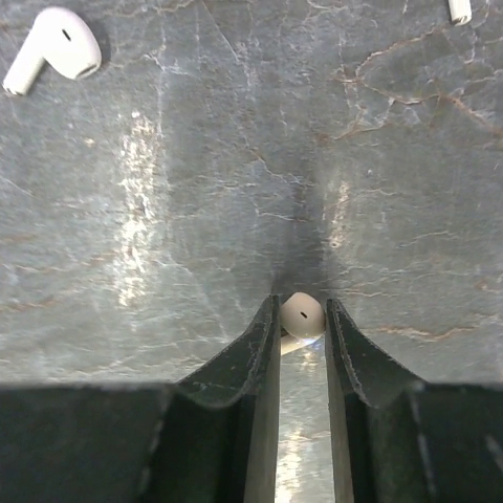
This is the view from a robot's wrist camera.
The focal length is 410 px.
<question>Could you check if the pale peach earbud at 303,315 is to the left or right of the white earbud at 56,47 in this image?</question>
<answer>right</answer>
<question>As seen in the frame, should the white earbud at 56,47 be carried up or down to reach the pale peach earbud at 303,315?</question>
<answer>down</answer>
